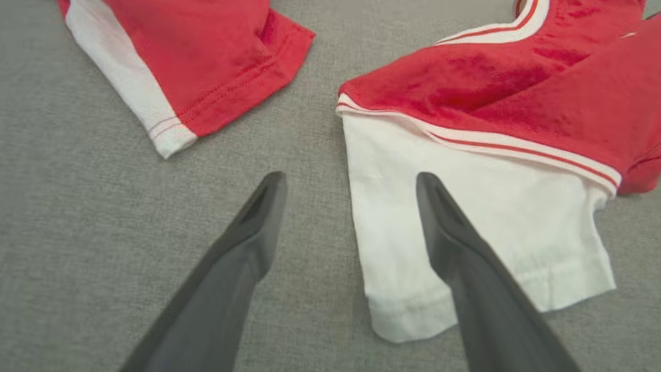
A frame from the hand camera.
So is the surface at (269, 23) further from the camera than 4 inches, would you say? yep
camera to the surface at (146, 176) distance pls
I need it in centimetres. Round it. 16
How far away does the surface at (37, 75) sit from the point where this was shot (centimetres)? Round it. 19
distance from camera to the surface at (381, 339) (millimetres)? 146
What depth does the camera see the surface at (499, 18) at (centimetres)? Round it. 30
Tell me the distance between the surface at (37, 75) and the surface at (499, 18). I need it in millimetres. 377
